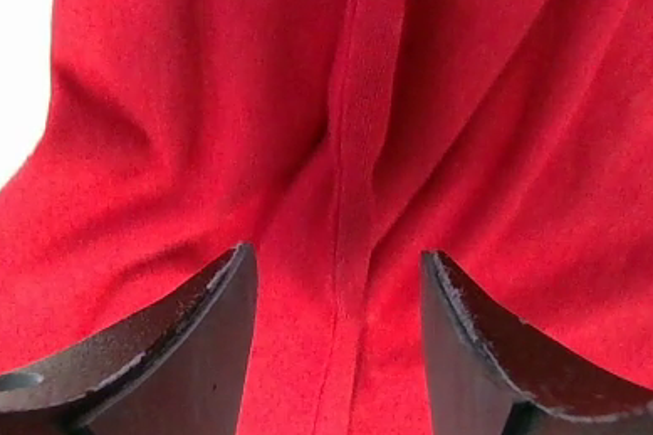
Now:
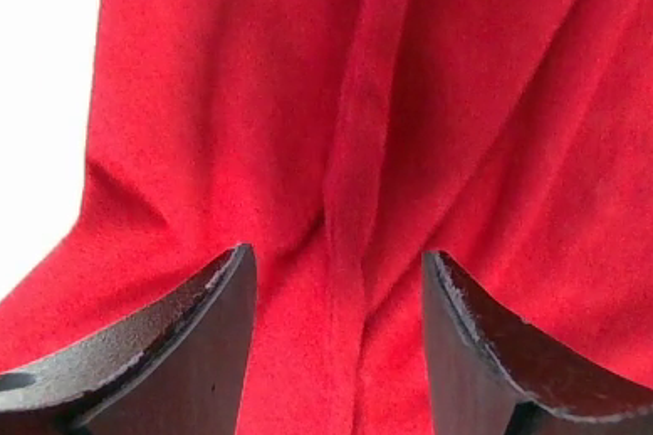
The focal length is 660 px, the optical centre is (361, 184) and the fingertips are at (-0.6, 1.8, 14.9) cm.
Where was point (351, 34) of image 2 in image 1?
out of view
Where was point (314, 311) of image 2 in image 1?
[317, 238]
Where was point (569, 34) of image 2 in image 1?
out of view
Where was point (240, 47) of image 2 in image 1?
out of view
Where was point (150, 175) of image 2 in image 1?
[127, 82]
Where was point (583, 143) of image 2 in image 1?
[623, 44]
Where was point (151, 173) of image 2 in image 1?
[129, 80]
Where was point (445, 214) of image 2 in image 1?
[467, 122]
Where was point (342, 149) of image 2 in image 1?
[350, 51]
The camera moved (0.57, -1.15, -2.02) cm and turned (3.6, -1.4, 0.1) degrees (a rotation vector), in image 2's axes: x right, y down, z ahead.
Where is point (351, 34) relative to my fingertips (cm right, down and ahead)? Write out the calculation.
Match in image 1: out of view, so can't triangulate
Estimated depth ≈ 15.9 cm
Right of the camera = (x - centre x) × depth / focal length = (351 - 361) × 15.9 / 660 = -0.2 cm
Down from the camera = (y - centre y) × depth / focal length = (34 - 184) × 15.9 / 660 = -3.6 cm
Offset = (right, down, depth) - fingertips = (-0.2, -3.6, 15.9) - (-0.6, 1.8, 14.9) = (0.4, -5.4, 1.0) cm
Between the fingers? no
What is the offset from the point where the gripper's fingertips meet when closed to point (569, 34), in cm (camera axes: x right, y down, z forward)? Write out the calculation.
Match in image 1: out of view, so can't triangulate
Estimated depth ≈ 15.7 cm
Right of the camera = (x - centre x) × depth / focal length = (569 - 361) × 15.7 / 660 = 4.9 cm
Down from the camera = (y - centre y) × depth / focal length = (34 - 184) × 15.7 / 660 = -3.6 cm
Offset = (right, down, depth) - fingertips = (4.9, -3.6, 15.7) - (-0.6, 1.8, 14.9) = (5.5, -5.4, 0.8) cm
Between the fingers? no
